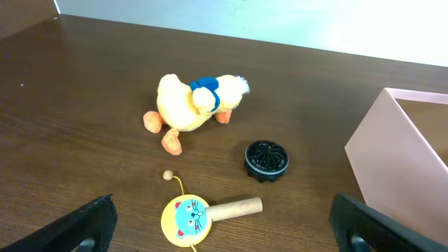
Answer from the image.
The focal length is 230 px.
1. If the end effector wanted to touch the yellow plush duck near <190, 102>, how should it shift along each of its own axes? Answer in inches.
left 1.6 / down 1.0 / forward 7.6
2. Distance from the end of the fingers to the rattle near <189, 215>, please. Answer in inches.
5.6
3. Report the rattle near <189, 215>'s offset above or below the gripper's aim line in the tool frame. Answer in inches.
down 4.1
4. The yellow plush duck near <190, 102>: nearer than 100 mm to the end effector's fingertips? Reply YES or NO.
NO
